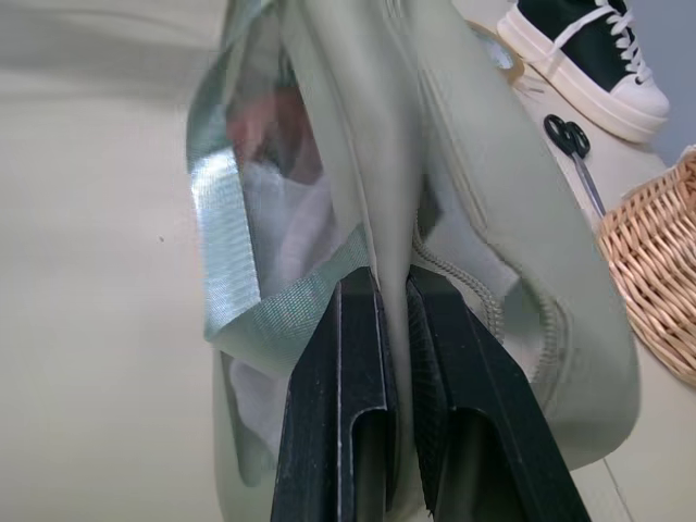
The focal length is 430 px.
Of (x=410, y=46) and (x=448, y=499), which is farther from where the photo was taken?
(x=410, y=46)

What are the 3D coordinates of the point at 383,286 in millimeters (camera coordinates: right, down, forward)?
(8, 5, 83)

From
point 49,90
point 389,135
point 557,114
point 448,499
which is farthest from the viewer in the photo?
point 557,114

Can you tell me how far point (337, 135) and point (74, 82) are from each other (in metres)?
0.257

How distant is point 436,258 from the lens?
0.315 ft

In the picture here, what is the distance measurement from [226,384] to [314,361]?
0.147 m

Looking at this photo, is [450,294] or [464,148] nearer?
[450,294]

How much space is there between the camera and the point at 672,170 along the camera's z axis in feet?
1.194

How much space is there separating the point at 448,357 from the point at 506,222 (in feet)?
0.149

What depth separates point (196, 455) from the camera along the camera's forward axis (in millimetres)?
183

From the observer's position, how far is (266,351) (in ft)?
0.400

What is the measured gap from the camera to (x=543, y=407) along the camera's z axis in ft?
0.266

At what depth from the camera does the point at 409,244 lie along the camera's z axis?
8.9 centimetres

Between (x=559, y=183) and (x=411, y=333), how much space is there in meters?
0.062

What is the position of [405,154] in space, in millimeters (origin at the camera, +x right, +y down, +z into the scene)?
(14, -24, 96)

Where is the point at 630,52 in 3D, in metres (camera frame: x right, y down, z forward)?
(0.359, -0.261, 0.533)

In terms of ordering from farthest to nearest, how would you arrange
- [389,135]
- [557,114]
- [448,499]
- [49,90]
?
[557,114] > [49,90] > [389,135] > [448,499]

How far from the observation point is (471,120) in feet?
0.354

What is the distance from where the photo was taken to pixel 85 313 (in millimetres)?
198

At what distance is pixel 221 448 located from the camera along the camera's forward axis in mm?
188

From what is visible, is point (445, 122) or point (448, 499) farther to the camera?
point (445, 122)

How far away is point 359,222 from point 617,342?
2.34 inches

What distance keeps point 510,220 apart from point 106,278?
7.51 inches
